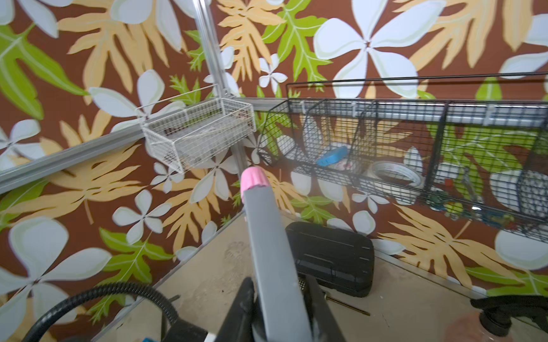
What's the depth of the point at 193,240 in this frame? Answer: around 0.771 metres
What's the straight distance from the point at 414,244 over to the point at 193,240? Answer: around 0.690 metres
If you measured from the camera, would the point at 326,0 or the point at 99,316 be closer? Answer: the point at 326,0
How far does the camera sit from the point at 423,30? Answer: around 0.343 metres
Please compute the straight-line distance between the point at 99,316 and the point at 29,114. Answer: around 0.502 metres
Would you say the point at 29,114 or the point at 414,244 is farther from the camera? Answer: the point at 414,244
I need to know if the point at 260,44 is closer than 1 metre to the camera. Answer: yes
